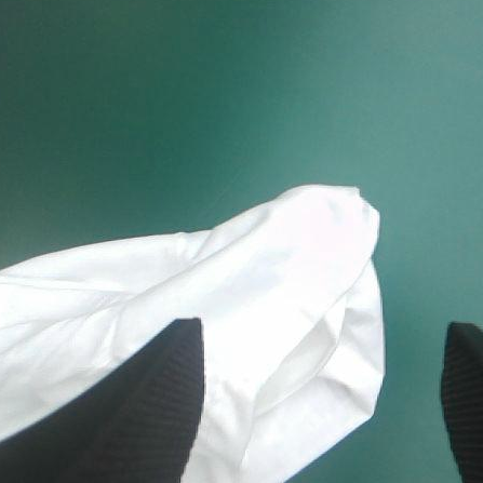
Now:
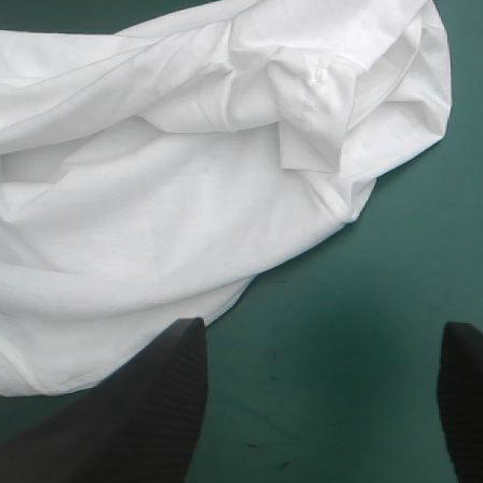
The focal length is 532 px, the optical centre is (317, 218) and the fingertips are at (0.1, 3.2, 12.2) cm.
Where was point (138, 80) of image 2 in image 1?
[13, 372]
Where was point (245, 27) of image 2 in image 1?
[132, 328]
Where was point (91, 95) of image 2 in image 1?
out of view
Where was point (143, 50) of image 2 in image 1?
[14, 344]
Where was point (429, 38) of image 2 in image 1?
[356, 314]
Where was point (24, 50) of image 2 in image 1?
out of view
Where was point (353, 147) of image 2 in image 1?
[267, 430]
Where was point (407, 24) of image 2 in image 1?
[327, 310]
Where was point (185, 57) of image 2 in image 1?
[62, 359]
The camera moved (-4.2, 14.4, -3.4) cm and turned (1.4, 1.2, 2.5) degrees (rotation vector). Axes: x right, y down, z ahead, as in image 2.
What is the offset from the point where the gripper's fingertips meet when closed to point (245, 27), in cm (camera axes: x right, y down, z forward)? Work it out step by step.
Match in image 1: (132, 328)
Lens distortion: small
Without the rotation = (132, 328) rotated by (-1.4, -1.2, -2.5) degrees = (124, 351)
Parallax in y = 351 - 27 = 324 px
Pixels from centre = 351 - 218 = 133 px
Depth = (focal length · move down - pixels from centre · move ahead) / parallax = (532 · 14.4 - 133 · (-3.4)) / 324 = (7660.8 - (-452.2)) / 324 = 8113 / 324 = 25.0 cm
Right of the camera = (x - centre x) · depth / focal length = (245 - 317) · 25.0 / 532 = -3.4 cm
Down from the camera = (y - centre y) · depth / focal length = (27 - 218) · 25.0 / 532 = -9.0 cm
From the fingertips = (right, down, depth) - fingertips = (-3.4, -9.0, 25.0) - (0.1, 3.2, 12.2) = (-3.5, -12.2, 12.8) cm
Between the fingers? no
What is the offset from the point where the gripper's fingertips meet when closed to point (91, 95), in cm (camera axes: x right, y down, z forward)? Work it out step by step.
Match in image 1: out of view, so can't triangulate
Depth by eye ≈ 26.6 cm
Right of the camera = (x - centre x) · depth / focal length = (91 - 317) · 26.6 / 532 = -11.3 cm
Down from the camera = (y - centre y) · depth / focal length = (95 - 218) · 26.6 / 532 = -6.2 cm
From the fingertips = (right, down, depth) - fingertips = (-11.3, -6.2, 26.6) - (0.1, 3.2, 12.2) = (-11.4, -9.4, 14.4) cm
Between the fingers? no
